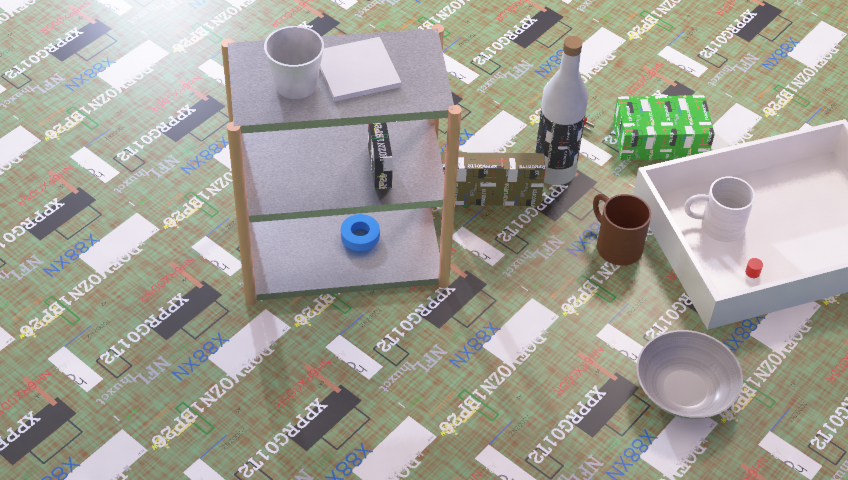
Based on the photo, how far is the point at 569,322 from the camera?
2365 mm

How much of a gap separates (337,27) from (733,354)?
3.350ft

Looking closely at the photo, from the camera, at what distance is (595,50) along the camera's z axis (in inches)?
109.60

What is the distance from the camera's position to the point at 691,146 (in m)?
2.58

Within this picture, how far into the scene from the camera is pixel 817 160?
2611 mm

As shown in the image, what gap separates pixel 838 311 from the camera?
2.40 m

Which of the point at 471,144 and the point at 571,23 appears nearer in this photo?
the point at 471,144

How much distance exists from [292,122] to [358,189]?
0.22m

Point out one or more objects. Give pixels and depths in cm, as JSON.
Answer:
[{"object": "box", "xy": [499, 178], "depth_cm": 246.9}, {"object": "mug", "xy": [622, 228], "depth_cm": 237.6}]

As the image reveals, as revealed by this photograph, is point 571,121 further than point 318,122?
Yes

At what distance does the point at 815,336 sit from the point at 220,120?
1.10 metres

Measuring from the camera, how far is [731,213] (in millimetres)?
2426

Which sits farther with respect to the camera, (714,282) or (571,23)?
(571,23)

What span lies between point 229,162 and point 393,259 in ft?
1.21

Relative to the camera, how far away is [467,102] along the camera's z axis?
2.68 meters

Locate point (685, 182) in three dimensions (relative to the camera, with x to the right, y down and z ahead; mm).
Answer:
(457, -100, 2549)

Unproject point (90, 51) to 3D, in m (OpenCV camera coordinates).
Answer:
(-0.626, -0.354, 2.740)

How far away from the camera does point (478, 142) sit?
8.591 feet
